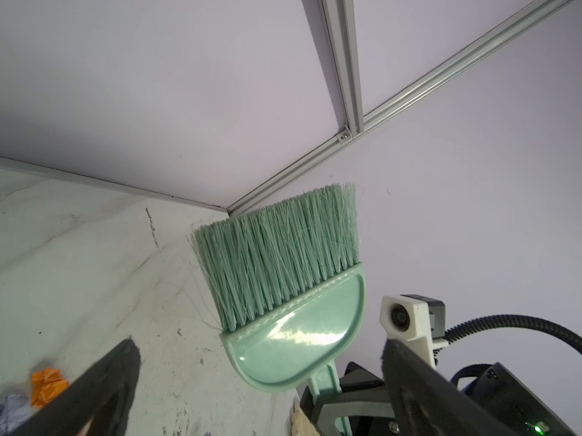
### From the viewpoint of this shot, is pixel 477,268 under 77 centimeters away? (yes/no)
Yes.

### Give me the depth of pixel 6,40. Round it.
Around 18 centimeters.

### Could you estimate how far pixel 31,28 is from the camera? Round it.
Around 18 centimeters.

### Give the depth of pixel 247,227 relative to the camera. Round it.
Around 15 centimeters.

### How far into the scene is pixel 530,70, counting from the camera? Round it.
Around 55 centimeters.

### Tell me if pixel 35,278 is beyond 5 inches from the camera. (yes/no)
Yes.

